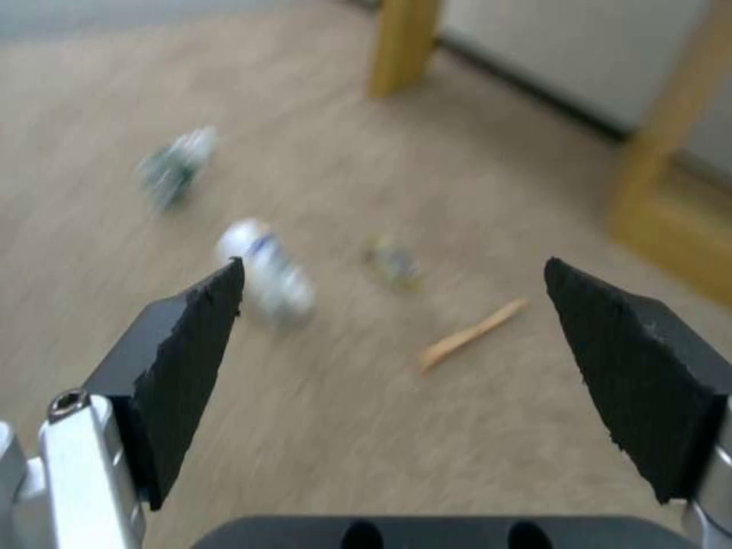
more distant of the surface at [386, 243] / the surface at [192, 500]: The surface at [386, 243]
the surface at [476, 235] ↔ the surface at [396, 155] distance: 255mm
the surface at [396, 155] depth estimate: 876mm
